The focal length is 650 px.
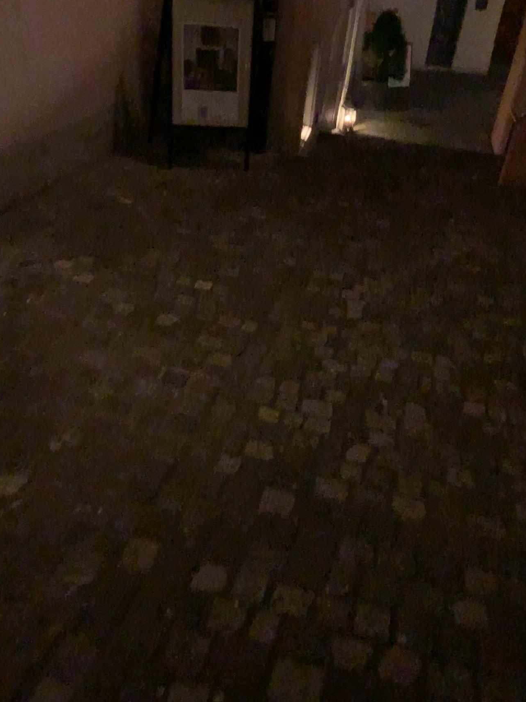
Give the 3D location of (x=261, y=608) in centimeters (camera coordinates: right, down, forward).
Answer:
(0, 60, 155)

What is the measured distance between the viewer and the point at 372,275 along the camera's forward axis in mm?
3346

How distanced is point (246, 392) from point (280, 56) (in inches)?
138

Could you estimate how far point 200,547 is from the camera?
5.60 feet

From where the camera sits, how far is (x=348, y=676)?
4.70 feet

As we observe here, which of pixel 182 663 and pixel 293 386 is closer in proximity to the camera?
pixel 182 663

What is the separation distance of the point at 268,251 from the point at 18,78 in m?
1.56

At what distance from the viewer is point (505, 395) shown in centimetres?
246

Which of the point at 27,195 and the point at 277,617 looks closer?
the point at 277,617

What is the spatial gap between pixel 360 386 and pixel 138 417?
823 mm

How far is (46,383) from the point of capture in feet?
7.31

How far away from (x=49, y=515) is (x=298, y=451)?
2.52 feet

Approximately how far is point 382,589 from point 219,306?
1.55m

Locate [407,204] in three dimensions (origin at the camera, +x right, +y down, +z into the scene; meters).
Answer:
(0.99, -1.00, 4.47)

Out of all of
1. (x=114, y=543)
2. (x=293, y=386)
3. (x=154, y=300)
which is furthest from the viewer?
(x=154, y=300)

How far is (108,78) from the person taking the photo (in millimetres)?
4302

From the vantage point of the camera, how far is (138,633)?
1.46 m

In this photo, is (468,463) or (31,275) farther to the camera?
(31,275)

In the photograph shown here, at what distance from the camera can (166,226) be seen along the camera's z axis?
359 centimetres

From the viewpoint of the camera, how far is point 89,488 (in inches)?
72.2

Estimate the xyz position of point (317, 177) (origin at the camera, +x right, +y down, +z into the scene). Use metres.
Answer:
(0.40, -1.26, 4.70)

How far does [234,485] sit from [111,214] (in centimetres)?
222

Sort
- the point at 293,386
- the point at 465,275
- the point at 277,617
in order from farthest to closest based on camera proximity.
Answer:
1. the point at 465,275
2. the point at 293,386
3. the point at 277,617
